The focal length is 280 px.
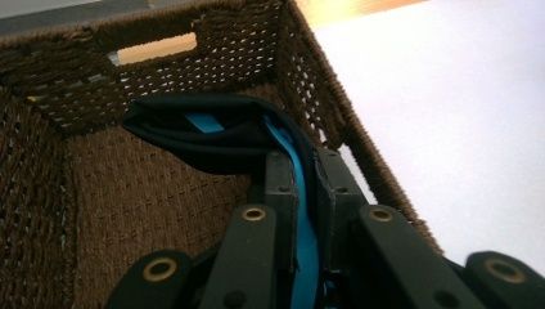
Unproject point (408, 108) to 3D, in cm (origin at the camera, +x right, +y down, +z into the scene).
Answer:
(17.3, -5.7, 35.1)

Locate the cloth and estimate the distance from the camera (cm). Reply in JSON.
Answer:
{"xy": [193, 131], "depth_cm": 11.6}

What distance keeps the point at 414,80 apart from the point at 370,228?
1.216 feet

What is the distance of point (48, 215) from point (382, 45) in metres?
0.44

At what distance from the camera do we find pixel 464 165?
0.32 m

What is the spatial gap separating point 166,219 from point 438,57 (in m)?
0.42

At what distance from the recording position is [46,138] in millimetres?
264

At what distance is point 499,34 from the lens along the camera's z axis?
0.43m

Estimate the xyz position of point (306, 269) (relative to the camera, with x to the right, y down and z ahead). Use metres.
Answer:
(0.011, 0.036, 0.086)

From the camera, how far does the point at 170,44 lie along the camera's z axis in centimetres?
39.0

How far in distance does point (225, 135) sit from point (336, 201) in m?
0.05

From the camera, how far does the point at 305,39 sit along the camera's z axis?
0.24 m

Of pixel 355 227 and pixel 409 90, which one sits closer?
pixel 355 227

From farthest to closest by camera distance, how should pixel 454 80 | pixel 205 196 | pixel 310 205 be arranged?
pixel 454 80
pixel 205 196
pixel 310 205

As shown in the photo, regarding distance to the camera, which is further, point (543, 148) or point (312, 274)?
point (543, 148)

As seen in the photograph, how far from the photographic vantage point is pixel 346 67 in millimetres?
376

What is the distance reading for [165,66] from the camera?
0.922 feet

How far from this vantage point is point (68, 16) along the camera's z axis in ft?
3.87
